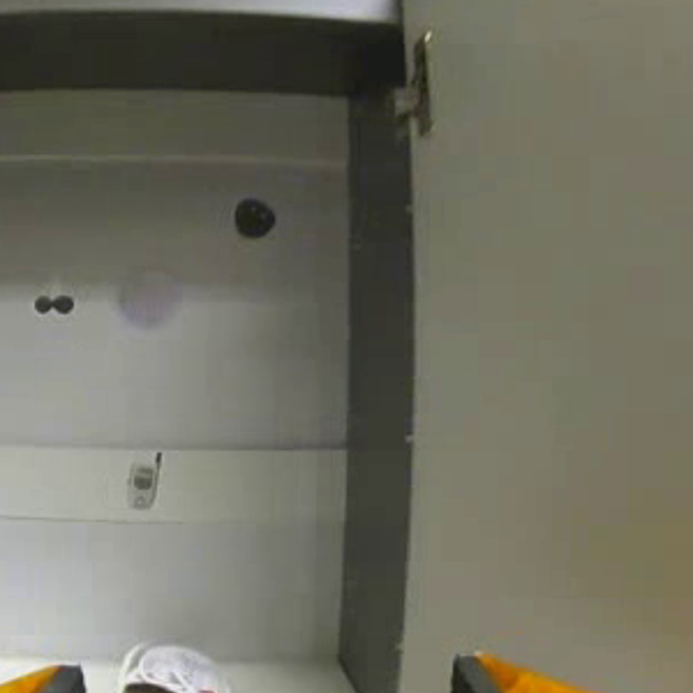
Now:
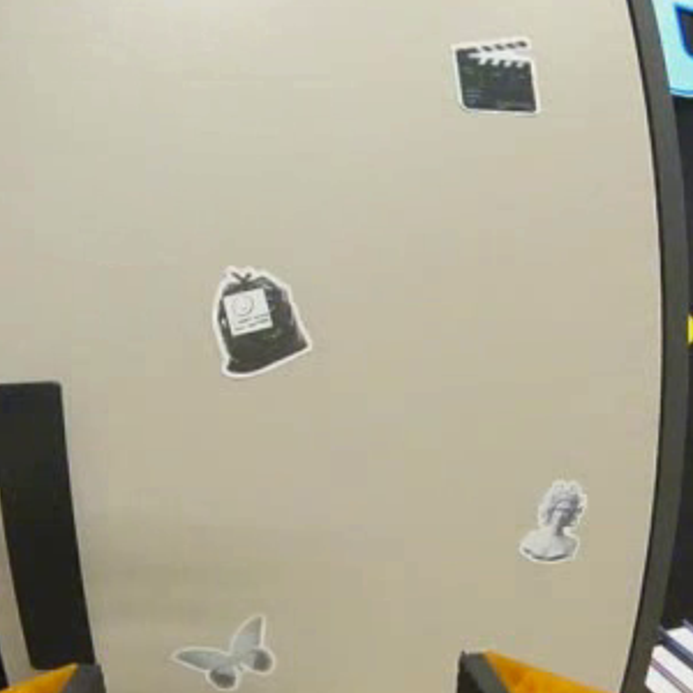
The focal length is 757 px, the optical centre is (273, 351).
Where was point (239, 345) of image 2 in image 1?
moved
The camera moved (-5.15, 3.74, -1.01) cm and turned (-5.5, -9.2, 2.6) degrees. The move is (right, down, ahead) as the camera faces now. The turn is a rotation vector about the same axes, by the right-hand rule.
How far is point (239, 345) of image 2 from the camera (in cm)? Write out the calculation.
Match in image 1: it moved, so can't triangulate
Depth: about 31.0 cm
